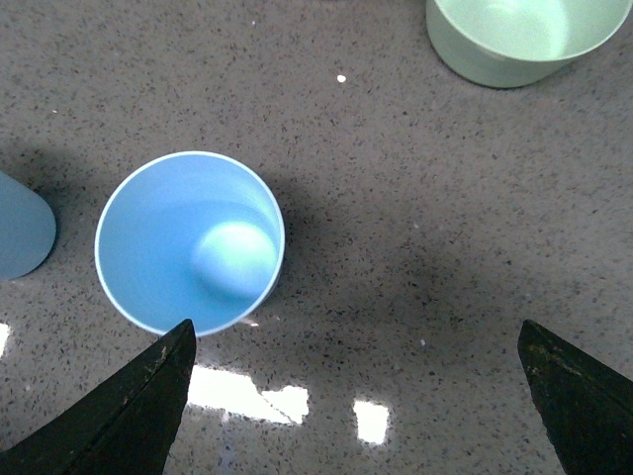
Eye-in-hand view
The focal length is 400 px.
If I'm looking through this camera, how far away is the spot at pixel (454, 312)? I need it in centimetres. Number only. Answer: 23.0
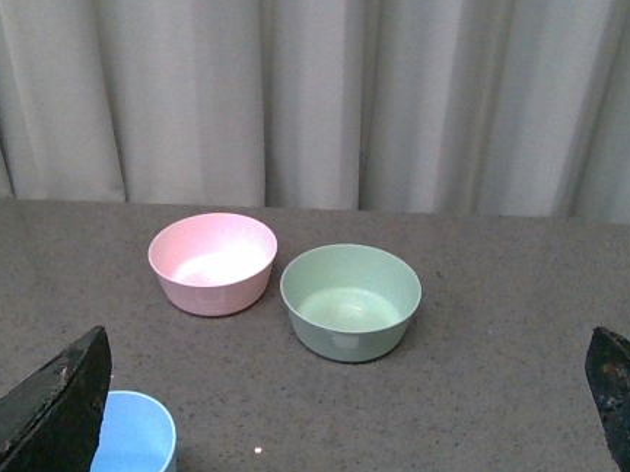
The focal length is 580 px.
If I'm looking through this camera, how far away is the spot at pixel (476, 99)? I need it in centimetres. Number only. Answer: 67.0
